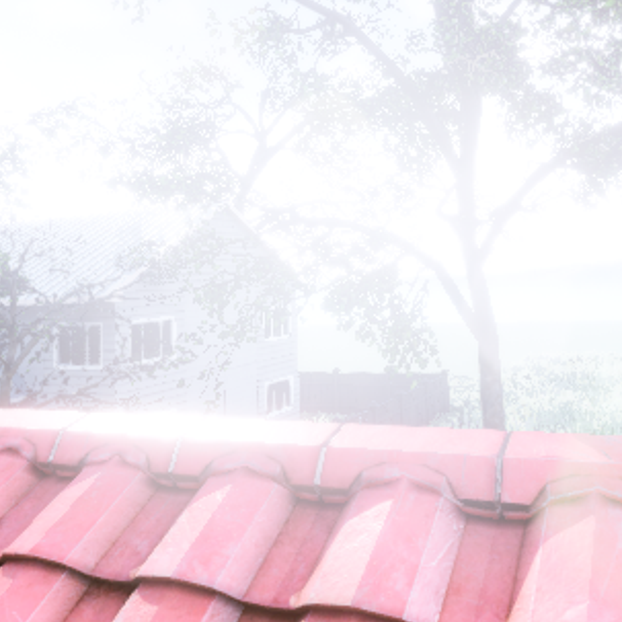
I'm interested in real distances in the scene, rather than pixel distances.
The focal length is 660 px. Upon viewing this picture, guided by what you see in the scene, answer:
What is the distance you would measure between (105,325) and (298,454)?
1992cm

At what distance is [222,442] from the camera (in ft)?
7.76

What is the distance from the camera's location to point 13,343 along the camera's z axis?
1769 cm

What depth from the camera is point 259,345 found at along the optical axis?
27227 millimetres

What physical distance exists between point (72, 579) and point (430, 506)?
1105mm

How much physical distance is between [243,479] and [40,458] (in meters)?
0.94

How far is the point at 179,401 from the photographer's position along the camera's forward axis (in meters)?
23.4

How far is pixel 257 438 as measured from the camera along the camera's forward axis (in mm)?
2322

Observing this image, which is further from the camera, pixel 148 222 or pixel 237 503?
pixel 148 222

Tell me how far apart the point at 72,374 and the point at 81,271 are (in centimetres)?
323

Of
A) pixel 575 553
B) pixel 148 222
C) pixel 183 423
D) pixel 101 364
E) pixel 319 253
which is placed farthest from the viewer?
pixel 148 222

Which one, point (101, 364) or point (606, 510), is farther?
point (101, 364)

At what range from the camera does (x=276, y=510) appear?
2.14 m

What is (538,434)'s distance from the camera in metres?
1.93

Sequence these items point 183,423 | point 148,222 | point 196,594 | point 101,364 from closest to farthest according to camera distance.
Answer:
point 196,594, point 183,423, point 101,364, point 148,222

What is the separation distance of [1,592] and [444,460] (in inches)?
53.5

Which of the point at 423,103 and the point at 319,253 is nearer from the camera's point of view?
the point at 319,253

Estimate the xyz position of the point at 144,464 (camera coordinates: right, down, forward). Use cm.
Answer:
(-55, 51, 249)

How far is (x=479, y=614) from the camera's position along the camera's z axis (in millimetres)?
1660

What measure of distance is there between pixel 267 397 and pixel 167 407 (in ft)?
18.7

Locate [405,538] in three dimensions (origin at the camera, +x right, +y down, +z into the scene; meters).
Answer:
(0.26, 0.59, 1.83)

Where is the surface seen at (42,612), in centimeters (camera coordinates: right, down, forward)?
(-74, 83, 216)

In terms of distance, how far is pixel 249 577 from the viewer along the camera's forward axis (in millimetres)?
1987
